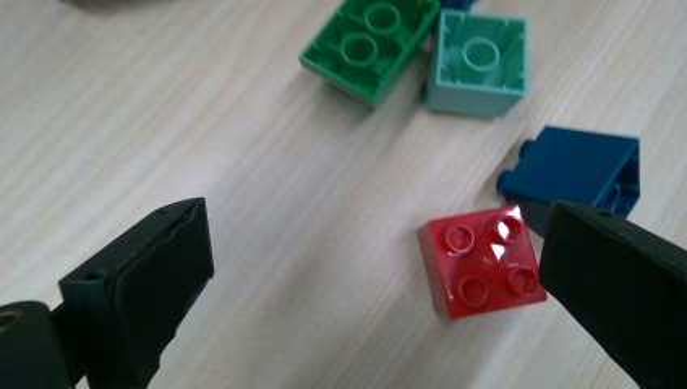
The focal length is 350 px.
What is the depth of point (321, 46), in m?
0.130
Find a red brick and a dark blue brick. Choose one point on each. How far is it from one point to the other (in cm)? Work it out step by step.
Red brick: at (482, 261), depth: about 11.1 cm
Dark blue brick: at (576, 167), depth: about 11.3 cm
Offset in the image plane: about 4.4 cm
Depth offset = 11.3 - 11.1 = 0.2 cm
Distance = sqrt(offset in the image plane^2 + depth offset^2) = sqrt(4.4^2 + 0.2^2) = 4.4 cm
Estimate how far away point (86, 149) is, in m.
0.143
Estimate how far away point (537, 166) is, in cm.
12.2
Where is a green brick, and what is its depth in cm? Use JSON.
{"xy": [368, 42], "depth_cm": 12.9}
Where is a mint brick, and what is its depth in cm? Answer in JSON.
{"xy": [477, 60], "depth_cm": 13.3}
